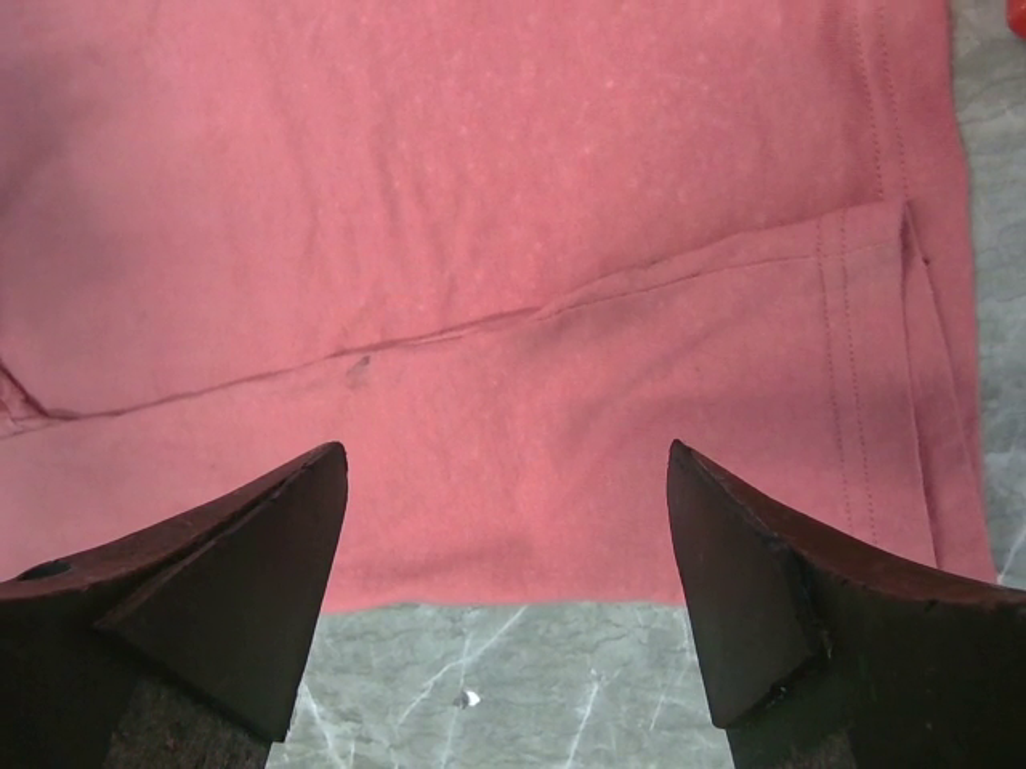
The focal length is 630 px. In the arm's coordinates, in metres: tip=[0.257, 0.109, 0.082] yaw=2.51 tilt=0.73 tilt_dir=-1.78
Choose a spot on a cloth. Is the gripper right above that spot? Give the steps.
Cloth: pixel (497, 247)
Spot straight below the gripper: (586, 391)
Offset right in the image ≈ -0.032 m
Offset up in the image ≈ 0.049 m
Image right, in the arm's axes = (cos(yaw), sin(yaw)) = (cos(2.51), sin(2.51)) = (-0.807, 0.590)
Image up, in the arm's axes = (-sin(yaw), cos(yaw)) = (-0.590, -0.807)
Move = offset right × image right + offset up × image up = -0.032 × (-0.807, 0.590) + 0.049 × (-0.590, -0.807) = (-0.003, -0.058) m
Target = tip + move = (0.257, 0.109) + (-0.003, -0.058) = (0.254, 0.051) m
Length of the move = √((-0.003)² + (-0.058)²) = 0.058 m
Lined up (within 0.02 m)? 0.058 ≥ 0.02, so no
